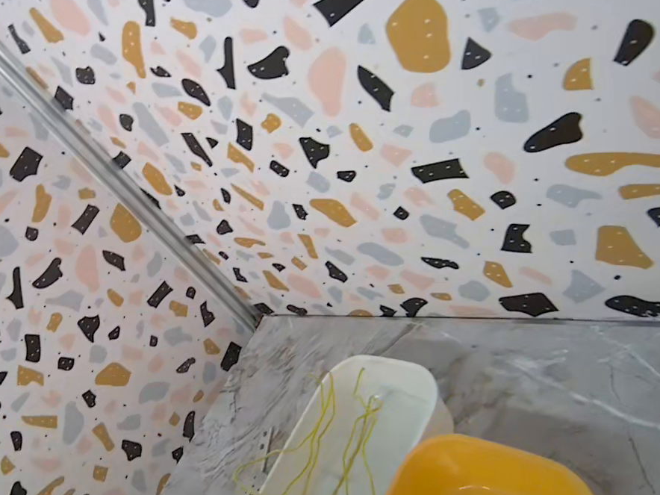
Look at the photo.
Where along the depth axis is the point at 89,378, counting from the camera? About 78.4 cm.
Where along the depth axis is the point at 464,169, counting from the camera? About 53.1 cm.
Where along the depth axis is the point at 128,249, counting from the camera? About 84.8 cm.
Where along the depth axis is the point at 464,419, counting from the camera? About 57.0 cm.
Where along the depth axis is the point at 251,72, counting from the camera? About 55.4 cm.
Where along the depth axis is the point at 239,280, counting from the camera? About 93.6 cm.
